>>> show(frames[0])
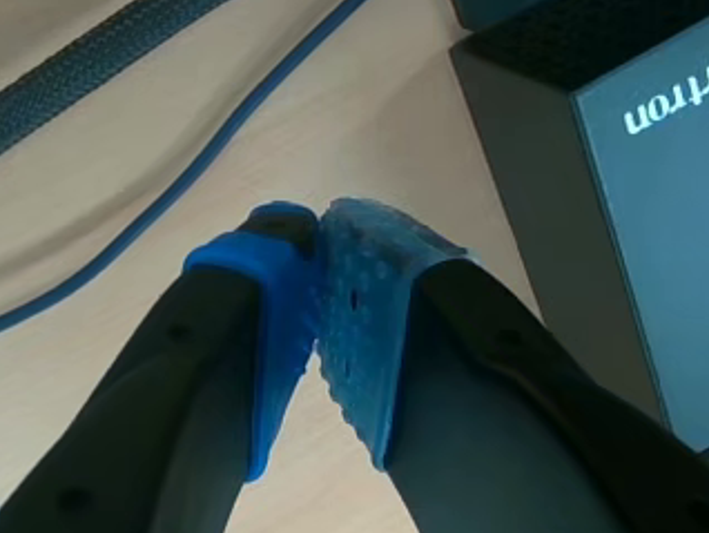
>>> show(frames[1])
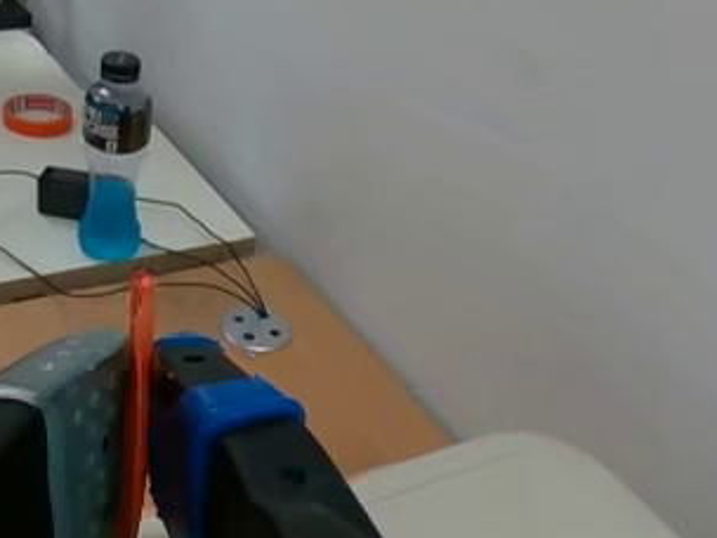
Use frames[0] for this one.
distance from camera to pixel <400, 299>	10.6 cm
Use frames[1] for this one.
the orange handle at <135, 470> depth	11.9 cm
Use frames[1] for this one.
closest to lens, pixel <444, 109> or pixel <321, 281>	pixel <444, 109>
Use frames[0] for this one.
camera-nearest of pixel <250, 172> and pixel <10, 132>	pixel <10, 132>
